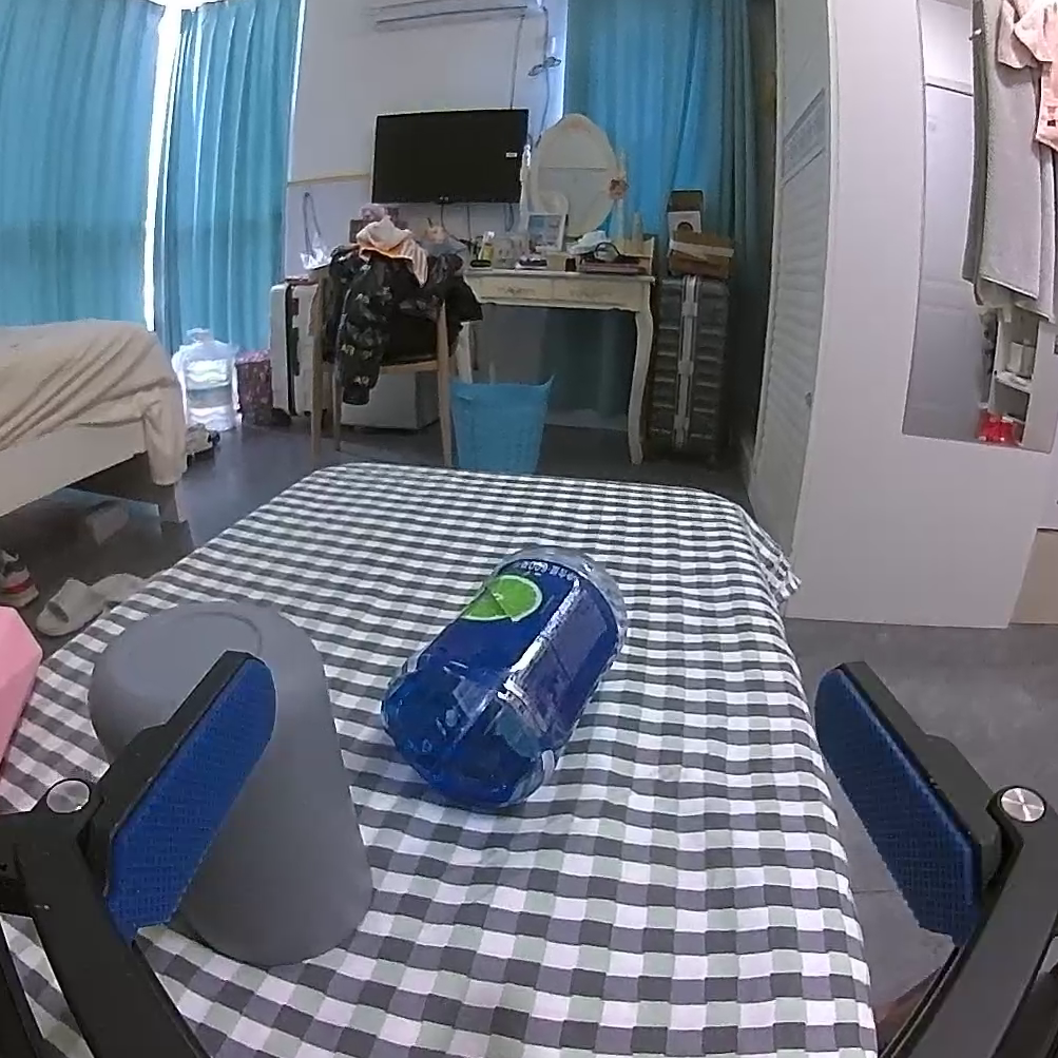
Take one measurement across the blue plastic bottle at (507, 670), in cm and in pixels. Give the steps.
Actual size ≈ 6.1 cm
Edges: (454, 619), (572, 734)
Apparent size = √((572 - 454)² + (734 - 619)²) = 165 px
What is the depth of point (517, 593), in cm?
26.3
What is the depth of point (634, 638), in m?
0.347
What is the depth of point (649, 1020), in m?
0.136
